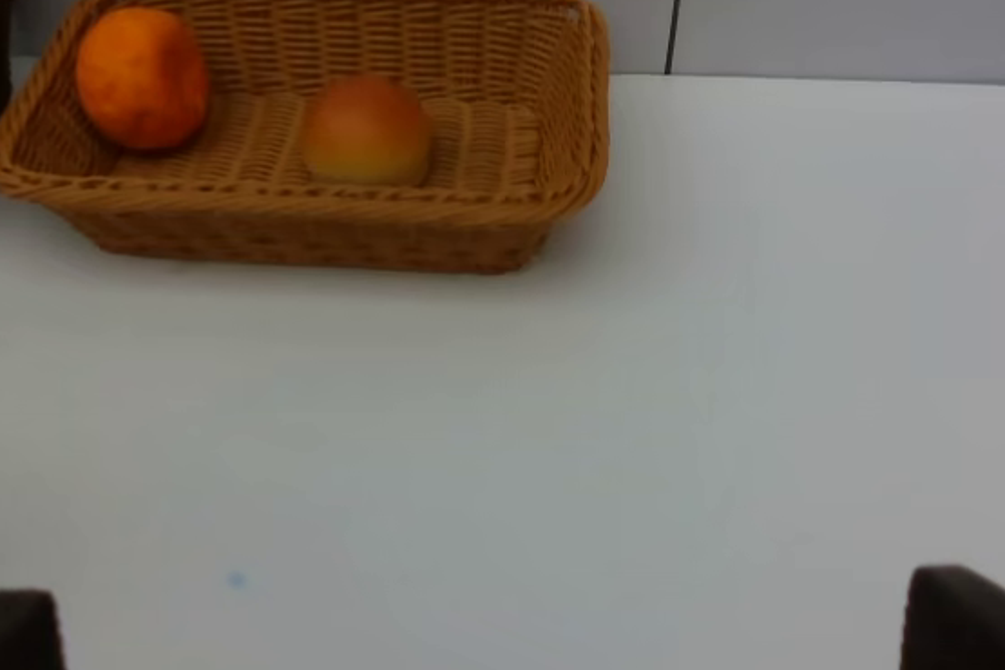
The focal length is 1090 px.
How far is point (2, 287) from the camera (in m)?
0.55
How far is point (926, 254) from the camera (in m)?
0.54
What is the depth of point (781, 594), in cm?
41.6
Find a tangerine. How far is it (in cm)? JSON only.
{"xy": [142, 78], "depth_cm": 56.4}
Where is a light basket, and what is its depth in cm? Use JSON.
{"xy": [574, 114], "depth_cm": 54.8}
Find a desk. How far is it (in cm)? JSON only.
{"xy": [593, 421], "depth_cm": 47.8}
